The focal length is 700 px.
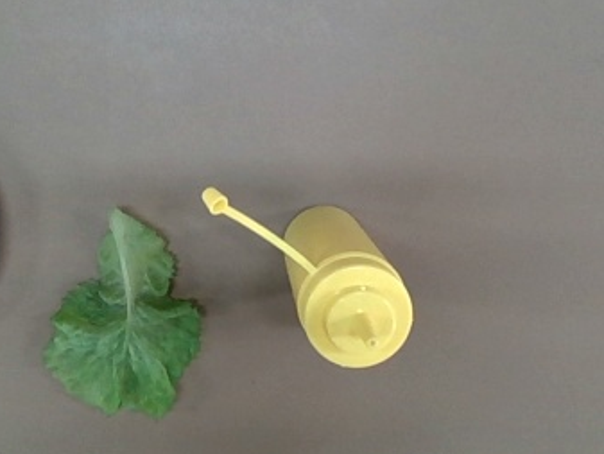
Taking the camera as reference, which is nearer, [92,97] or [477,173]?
[92,97]

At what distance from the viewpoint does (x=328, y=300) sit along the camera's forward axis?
0.387 meters

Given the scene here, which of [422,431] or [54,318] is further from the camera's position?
[422,431]

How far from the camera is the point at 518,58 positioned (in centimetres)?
53.0

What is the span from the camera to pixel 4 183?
0.515m

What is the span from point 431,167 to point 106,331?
28.0 centimetres

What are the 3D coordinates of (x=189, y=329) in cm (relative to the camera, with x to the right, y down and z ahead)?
(-9.0, 8.1, 54.6)

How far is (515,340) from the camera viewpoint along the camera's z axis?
583 mm

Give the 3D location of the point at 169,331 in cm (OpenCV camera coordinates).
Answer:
(-10.5, 8.2, 54.0)

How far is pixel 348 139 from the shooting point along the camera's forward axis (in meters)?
0.532

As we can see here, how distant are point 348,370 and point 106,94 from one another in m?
0.292

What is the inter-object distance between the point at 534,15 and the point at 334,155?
0.590 feet

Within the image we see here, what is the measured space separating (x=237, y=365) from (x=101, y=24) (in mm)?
286

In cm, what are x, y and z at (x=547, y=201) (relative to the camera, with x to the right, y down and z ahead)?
(19.2, -2.0, 55.8)

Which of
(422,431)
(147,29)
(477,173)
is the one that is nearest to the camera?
(147,29)

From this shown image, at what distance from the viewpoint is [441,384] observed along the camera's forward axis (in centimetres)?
58.7

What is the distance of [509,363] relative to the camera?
0.588 metres

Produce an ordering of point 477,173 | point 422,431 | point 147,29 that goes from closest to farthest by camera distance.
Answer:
point 147,29 → point 477,173 → point 422,431

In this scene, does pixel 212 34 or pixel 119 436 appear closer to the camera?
pixel 212 34

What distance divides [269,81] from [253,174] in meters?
0.071

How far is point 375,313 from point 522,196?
22.8cm

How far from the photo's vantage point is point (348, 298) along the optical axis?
1.247 feet

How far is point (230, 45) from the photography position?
0.507 meters
